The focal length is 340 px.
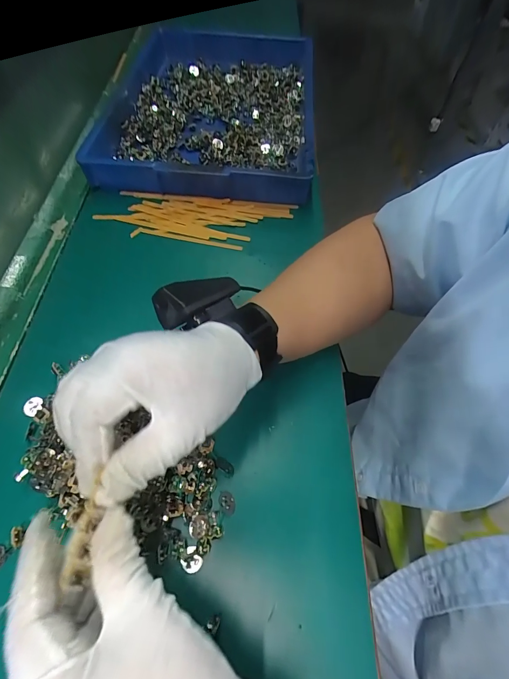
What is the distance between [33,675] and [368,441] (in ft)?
0.94

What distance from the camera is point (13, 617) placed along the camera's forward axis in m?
0.14

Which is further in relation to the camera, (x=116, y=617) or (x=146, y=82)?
(x=146, y=82)

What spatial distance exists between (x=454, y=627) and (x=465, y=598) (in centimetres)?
2.2

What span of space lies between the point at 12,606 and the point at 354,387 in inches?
17.69

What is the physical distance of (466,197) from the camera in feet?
0.79

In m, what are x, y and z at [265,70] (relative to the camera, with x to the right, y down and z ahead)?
(0.018, -0.455, 0.580)

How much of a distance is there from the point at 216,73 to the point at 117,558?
705mm

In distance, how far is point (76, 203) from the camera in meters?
0.43

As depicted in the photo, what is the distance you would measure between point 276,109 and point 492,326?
0.49 meters

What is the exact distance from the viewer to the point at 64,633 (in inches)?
5.60

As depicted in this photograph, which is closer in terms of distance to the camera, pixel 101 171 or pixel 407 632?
pixel 407 632

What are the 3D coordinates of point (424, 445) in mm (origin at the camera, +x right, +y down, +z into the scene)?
(123, 76, 247)

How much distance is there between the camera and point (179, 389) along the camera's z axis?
0.607 ft

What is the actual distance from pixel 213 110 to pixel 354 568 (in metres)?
0.64

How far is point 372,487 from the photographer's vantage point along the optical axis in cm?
30.4

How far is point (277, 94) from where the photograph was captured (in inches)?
22.00

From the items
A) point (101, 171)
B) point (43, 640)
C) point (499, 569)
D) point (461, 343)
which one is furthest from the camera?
point (101, 171)

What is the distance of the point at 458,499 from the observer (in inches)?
8.36

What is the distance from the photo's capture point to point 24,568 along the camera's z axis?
15.3 centimetres

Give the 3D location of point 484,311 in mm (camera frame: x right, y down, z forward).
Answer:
(143, -18, 212)

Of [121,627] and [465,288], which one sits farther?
[465,288]

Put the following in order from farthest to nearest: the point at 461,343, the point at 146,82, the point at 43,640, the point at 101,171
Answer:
the point at 146,82, the point at 101,171, the point at 461,343, the point at 43,640
